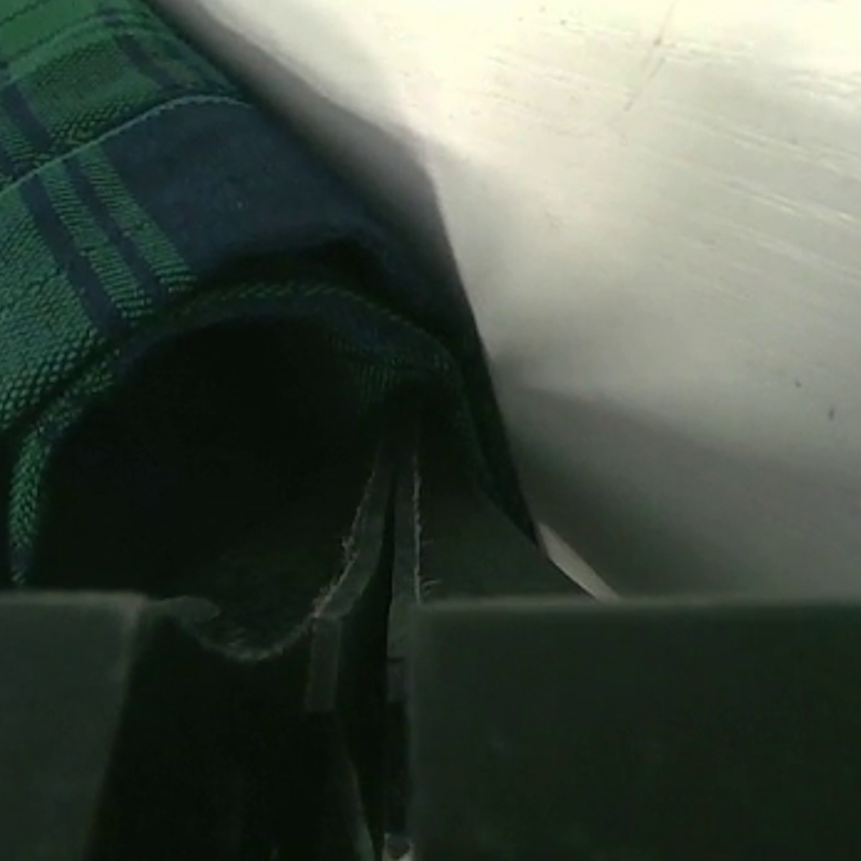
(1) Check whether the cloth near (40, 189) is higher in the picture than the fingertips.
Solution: Yes.
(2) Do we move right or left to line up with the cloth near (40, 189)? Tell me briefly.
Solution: The cloth near (40, 189)? left.
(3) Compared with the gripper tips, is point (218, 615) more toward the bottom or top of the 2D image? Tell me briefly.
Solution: Point (218, 615) is nearer the bottom of the 2D image than the gripper tips.
